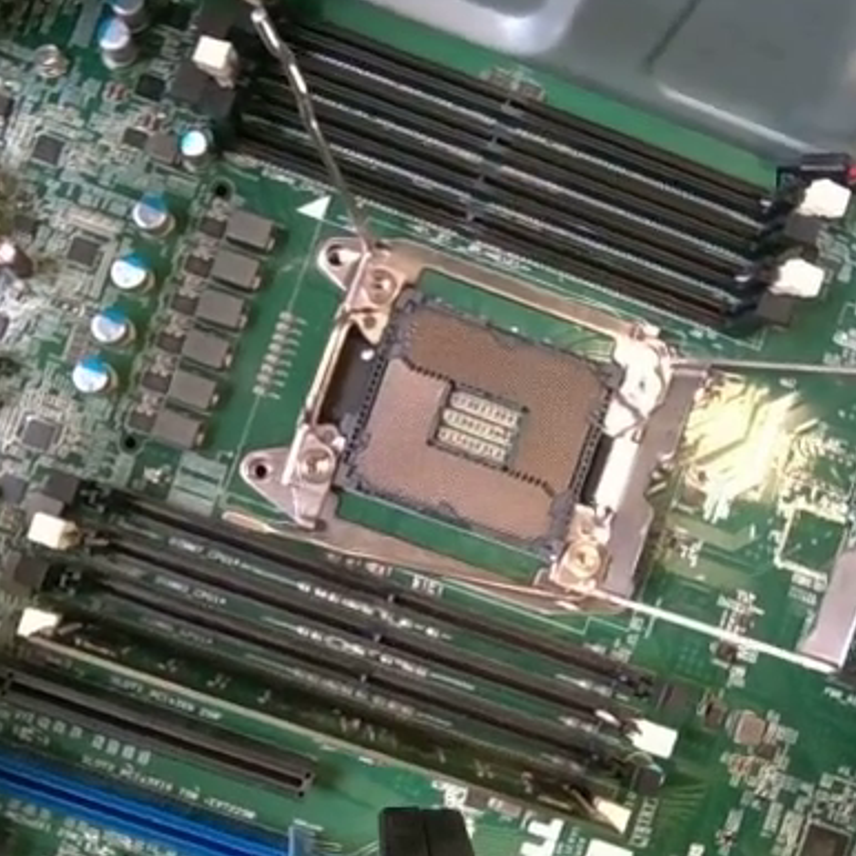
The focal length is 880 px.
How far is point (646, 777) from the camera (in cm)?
20.2
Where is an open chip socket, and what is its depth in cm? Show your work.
Location: (471, 422)
Endpoints: (366, 387), (594, 461)
Size in the image = √((594 - 366)² + (461 - 387)²) = 240 px
True size ≈ 6.0 cm
Distance = focal length × true size / size in the image = 880 × 6.0 / 240 = 22.0 cm
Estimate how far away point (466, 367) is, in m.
0.22
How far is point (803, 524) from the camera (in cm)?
22.5
